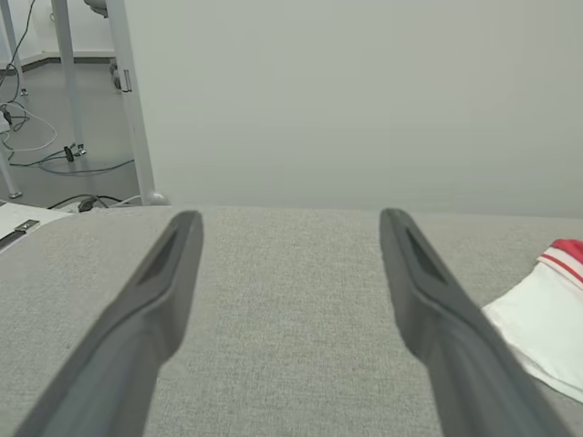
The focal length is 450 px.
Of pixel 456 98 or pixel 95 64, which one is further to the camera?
pixel 95 64

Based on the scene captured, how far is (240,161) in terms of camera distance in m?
0.723

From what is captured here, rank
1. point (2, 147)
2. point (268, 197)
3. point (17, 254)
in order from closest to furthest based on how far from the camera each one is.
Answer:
point (17, 254) → point (268, 197) → point (2, 147)

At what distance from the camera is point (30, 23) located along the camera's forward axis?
264.6 cm

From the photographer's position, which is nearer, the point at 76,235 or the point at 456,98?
the point at 76,235

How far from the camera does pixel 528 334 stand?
0.306m

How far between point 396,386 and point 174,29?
1.850 feet

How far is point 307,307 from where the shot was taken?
1.103 ft

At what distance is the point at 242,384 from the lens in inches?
10.95

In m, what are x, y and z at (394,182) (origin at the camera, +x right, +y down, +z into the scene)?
(0.162, -0.059, 0.706)

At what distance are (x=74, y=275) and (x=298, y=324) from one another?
0.686ft

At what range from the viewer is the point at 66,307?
1.135ft

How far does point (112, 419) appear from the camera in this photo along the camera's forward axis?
0.064m

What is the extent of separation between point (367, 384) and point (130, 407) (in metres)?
0.231

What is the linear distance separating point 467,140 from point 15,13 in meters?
2.958

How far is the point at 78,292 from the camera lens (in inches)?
14.31

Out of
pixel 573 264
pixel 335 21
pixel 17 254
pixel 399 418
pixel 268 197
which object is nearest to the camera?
pixel 399 418

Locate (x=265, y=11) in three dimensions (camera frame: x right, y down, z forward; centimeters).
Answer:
(-3.6, -28.6, 59.5)

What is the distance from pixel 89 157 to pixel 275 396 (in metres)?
1.521

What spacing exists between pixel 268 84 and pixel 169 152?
0.692 ft

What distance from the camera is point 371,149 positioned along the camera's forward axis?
68.1 cm

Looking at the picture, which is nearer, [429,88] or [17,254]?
[17,254]

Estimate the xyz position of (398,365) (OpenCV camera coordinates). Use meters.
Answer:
(0.067, 0.093, 0.289)
